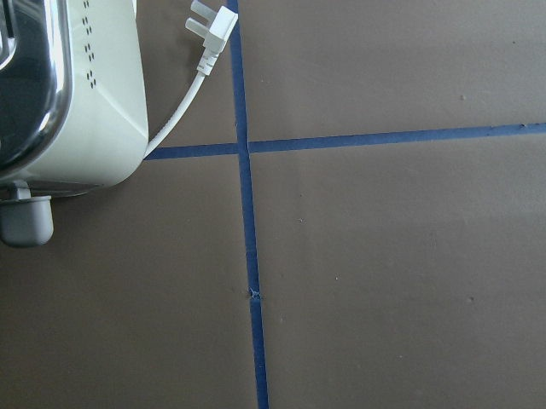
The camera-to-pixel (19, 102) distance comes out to 16.4 cm.
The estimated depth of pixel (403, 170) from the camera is 36.7 cm.
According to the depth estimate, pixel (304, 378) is 36.8 cm from the camera.
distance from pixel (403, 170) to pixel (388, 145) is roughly 2.7 cm
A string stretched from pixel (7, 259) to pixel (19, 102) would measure 23.3 cm.
